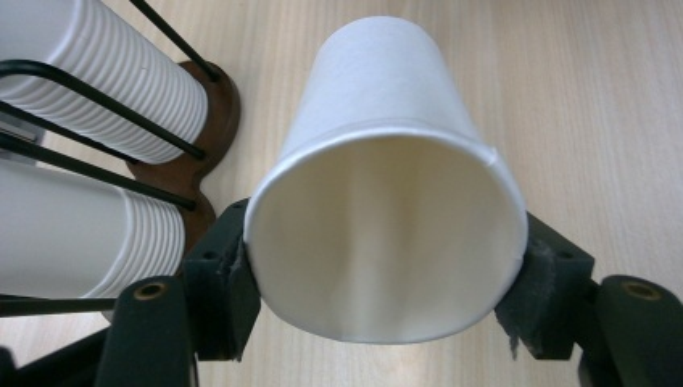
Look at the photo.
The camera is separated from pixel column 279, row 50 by 27 centimeters.
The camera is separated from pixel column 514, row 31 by 21 centimeters.
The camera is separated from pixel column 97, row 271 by 18 centimeters.
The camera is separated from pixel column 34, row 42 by 16 centimeters.
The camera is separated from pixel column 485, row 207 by 7 centimeters.
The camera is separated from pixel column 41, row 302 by 15 centimeters.
